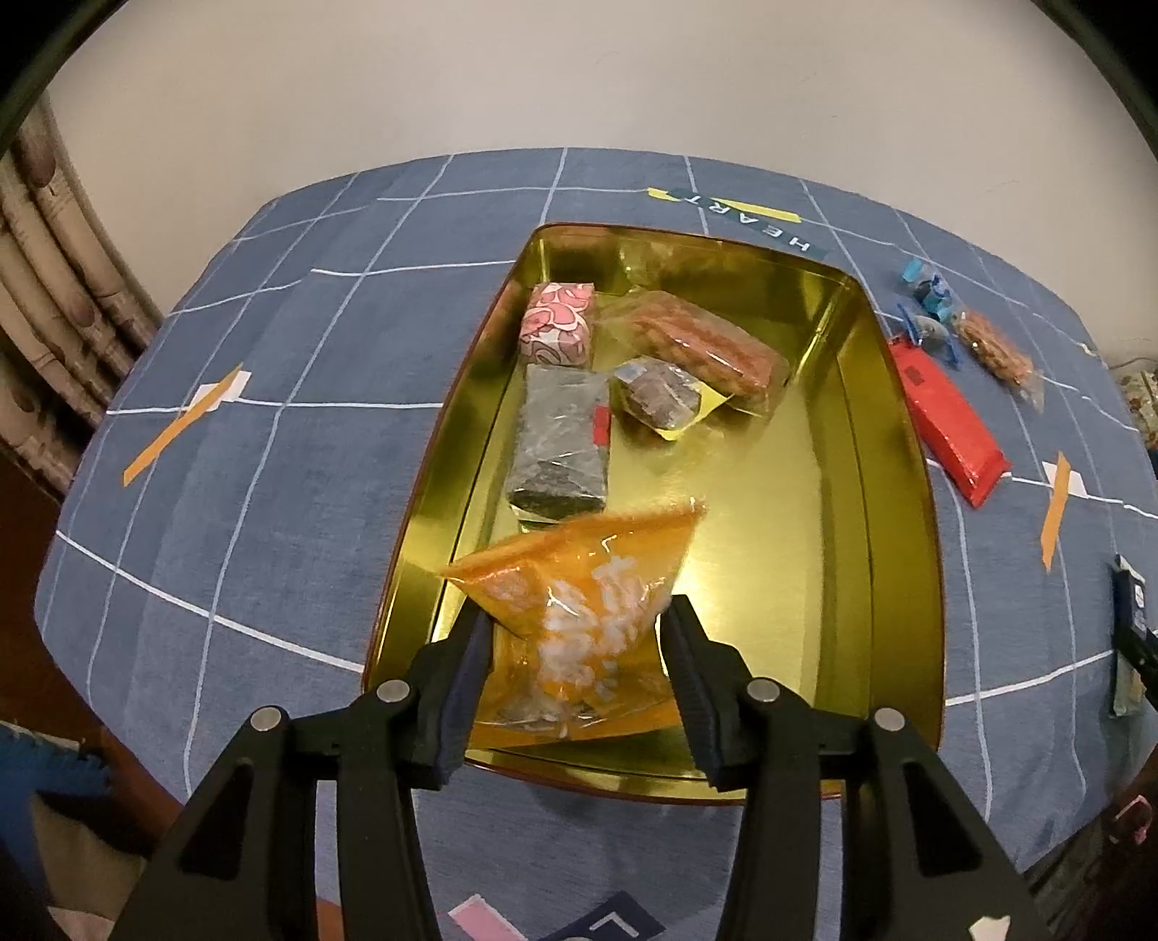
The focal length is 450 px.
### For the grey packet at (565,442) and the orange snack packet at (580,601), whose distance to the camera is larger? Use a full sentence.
Comparing the orange snack packet at (580,601) and the grey packet at (565,442), the more distant object is the grey packet.

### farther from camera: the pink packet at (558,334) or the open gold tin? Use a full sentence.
Between the pink packet at (558,334) and the open gold tin, the greater distance from the camera belongs to the pink packet.

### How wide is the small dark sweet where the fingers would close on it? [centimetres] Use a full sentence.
The real width of the small dark sweet is roughly 4.2 centimeters.

